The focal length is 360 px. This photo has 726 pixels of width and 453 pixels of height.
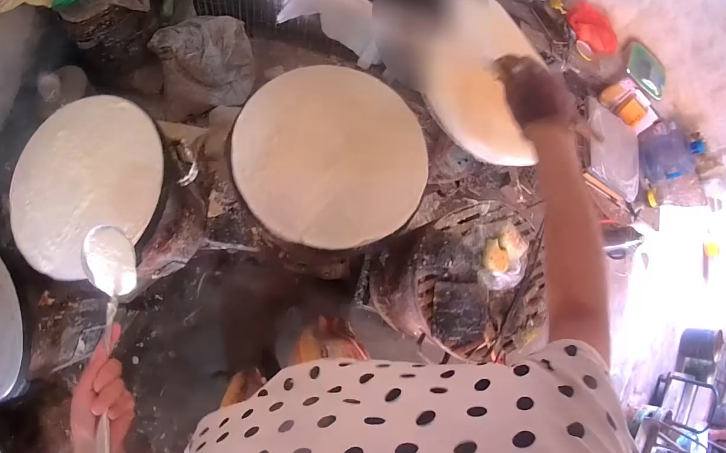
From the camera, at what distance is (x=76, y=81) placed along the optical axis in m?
1.062

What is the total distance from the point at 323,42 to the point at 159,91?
31.80 inches

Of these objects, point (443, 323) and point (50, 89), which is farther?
point (50, 89)

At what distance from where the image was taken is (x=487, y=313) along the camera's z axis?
80.0 centimetres

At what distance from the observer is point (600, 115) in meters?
1.122

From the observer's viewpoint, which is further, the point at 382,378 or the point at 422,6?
the point at 422,6

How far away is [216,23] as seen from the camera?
4.069ft

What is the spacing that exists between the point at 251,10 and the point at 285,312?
1.405 metres

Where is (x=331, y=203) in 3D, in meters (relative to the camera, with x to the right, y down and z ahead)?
(-0.058, -0.042, 0.663)

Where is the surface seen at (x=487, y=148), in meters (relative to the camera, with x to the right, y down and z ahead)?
(0.279, -0.176, 0.758)

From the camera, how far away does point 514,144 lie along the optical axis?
0.725 metres

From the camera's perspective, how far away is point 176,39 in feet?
4.120

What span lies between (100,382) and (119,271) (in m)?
0.164

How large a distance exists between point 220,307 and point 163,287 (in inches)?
11.07

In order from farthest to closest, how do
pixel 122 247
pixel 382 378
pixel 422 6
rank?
pixel 422 6, pixel 122 247, pixel 382 378

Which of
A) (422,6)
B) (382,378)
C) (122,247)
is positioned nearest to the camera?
(382,378)

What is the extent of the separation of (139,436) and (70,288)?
95.6 centimetres

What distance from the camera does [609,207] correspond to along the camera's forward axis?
3.930 ft

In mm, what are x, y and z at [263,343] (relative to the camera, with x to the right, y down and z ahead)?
(-403, 480, 1392)

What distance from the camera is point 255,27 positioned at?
1.510 metres

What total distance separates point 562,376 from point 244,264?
1.367m

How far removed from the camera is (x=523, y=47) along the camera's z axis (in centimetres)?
67.4

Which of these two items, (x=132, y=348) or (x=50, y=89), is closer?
(x=50, y=89)
